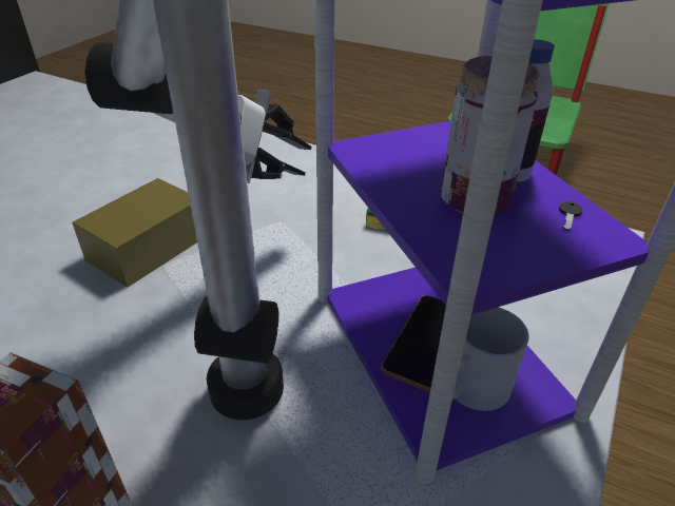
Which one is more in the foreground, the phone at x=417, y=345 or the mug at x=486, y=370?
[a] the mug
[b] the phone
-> a
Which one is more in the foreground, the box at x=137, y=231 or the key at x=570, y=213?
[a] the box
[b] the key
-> b
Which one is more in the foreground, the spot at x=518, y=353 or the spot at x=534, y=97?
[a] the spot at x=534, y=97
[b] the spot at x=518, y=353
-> a
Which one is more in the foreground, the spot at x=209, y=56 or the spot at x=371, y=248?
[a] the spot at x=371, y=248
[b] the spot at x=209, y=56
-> b
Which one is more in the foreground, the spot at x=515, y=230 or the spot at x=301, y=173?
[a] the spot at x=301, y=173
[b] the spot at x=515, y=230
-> b
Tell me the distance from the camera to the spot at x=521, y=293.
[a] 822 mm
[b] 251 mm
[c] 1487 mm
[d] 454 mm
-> d
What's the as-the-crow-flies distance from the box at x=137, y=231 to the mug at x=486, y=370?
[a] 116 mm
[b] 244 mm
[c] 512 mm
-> c
